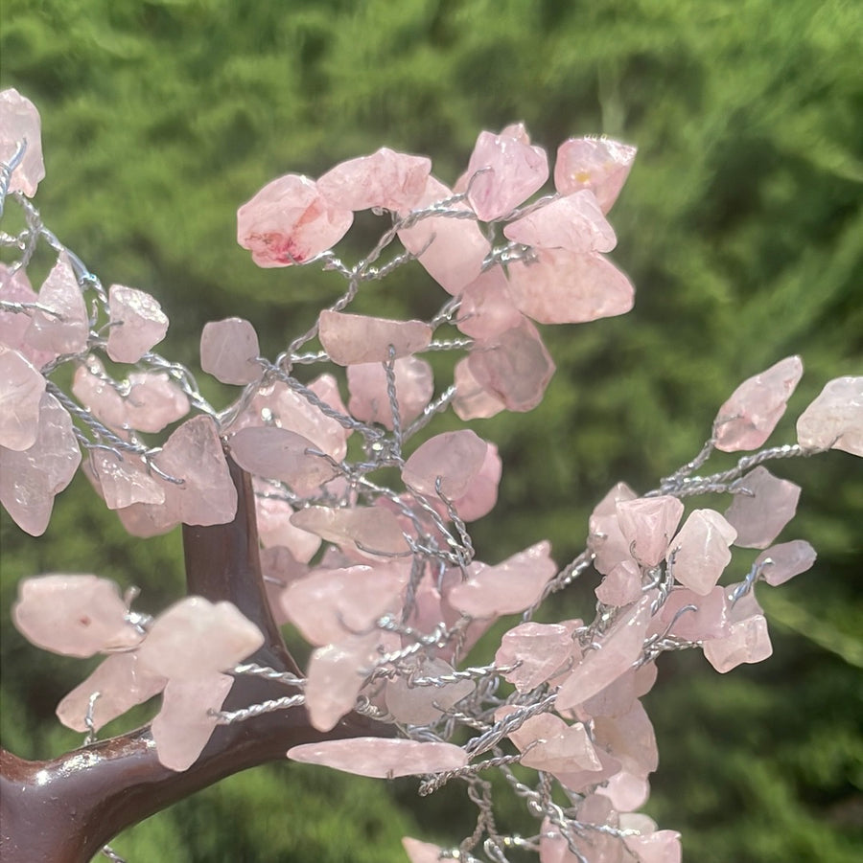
length the pale pink crystal shard at (382, 757) please
In centimetres, please. Round it. Digits only. 2
Report the depth value at the pink stone at (570, 287). In centimetres, please. Round it. Digits only. 15
How far is the rose quartz chip at (198, 639) from me, looking through this camera in centimetres? Round it. Digits only. 12
With the gripper opened to 2 cm, will the pink stone at (570, 287) fit between the fingers? yes
Could you tell me how long the rose quartz chip at (198, 639) is in the real world in centimetres? Round it. Digits only. 1
